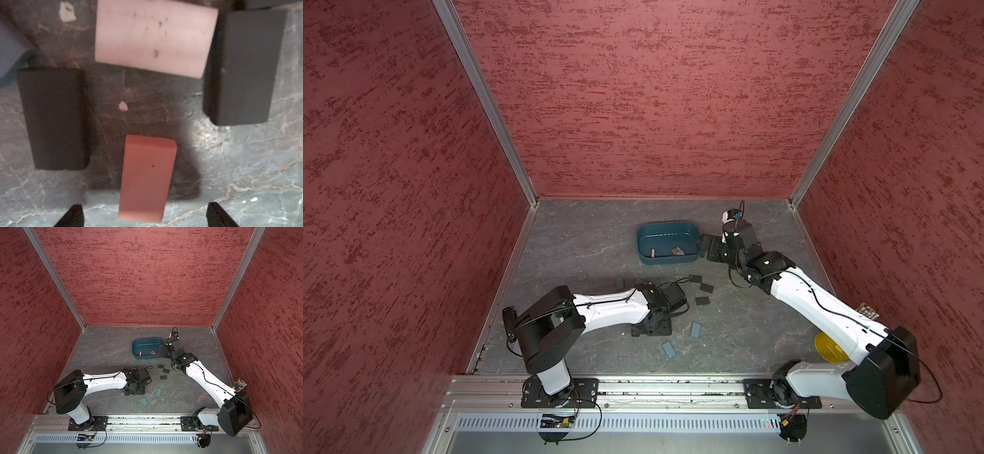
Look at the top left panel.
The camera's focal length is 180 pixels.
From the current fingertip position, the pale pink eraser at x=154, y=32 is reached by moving zero centimetres to the right, eight centimetres up and one centimetre forward.
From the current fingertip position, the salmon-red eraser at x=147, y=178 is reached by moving zero centimetres to the right, two centimetres up and zero centimetres forward.
